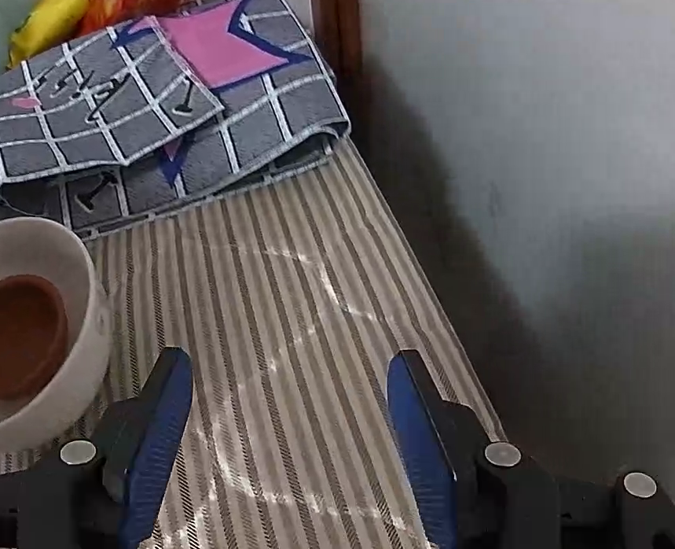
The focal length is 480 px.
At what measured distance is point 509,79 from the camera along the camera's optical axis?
31.0 centimetres

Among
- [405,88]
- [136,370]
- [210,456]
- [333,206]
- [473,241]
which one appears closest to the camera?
[210,456]

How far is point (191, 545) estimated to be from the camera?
17.6cm

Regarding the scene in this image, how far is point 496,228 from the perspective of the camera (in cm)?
40.3

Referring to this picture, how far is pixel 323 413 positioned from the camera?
0.705 ft

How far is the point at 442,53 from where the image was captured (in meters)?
0.387

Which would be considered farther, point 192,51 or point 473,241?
point 473,241

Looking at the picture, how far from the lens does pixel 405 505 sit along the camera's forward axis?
18.9cm

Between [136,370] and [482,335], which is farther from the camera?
[482,335]

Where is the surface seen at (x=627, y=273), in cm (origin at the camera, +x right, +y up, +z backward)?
(17.5, -0.3, -25.5)

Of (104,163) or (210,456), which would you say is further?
(104,163)

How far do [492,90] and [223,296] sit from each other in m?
0.249

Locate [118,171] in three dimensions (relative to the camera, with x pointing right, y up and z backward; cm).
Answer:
(-14.6, 6.7, -29.4)

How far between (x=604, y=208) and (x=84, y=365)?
288mm

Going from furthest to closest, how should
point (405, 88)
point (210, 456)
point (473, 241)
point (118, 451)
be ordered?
point (405, 88) → point (473, 241) → point (210, 456) → point (118, 451)

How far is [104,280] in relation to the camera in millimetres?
261

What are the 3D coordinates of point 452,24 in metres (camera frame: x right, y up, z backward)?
(0.099, 0.202, -0.352)

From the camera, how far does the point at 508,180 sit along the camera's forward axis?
360 mm

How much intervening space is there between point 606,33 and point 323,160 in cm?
19.3

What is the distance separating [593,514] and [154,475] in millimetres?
79

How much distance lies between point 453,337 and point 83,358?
0.572 feet

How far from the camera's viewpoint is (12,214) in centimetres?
26.2

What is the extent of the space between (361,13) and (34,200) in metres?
0.431
